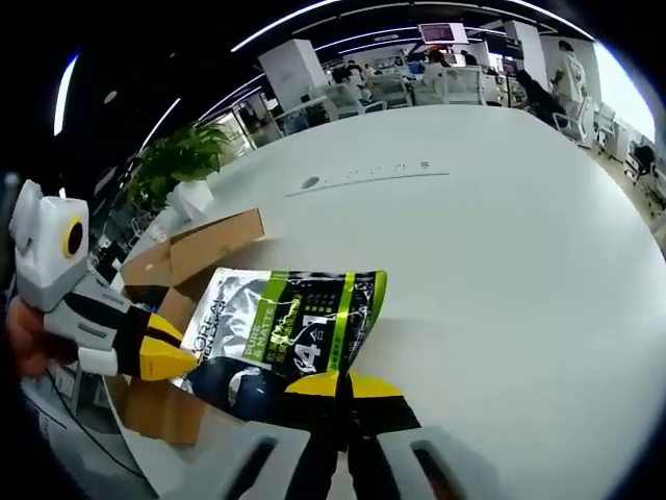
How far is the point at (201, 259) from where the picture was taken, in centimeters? 19.2 centimeters.
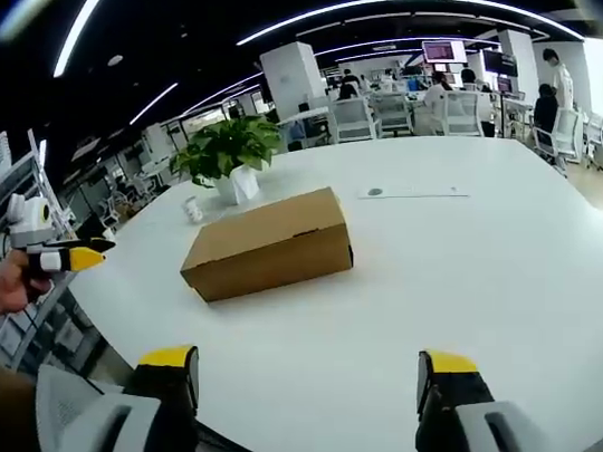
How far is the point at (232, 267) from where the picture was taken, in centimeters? 37.2 centimeters.
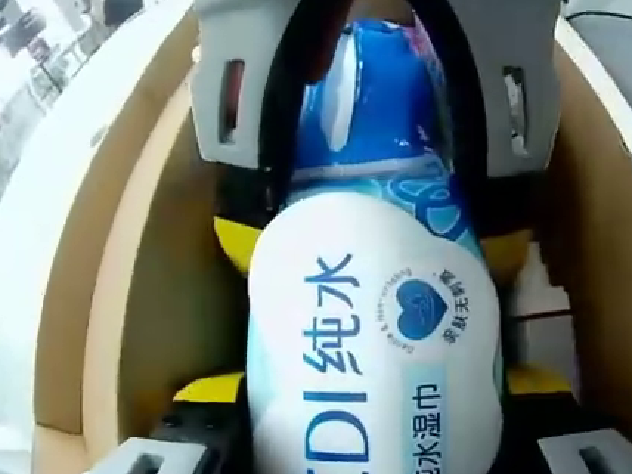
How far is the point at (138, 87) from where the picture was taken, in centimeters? 23.7 centimeters.
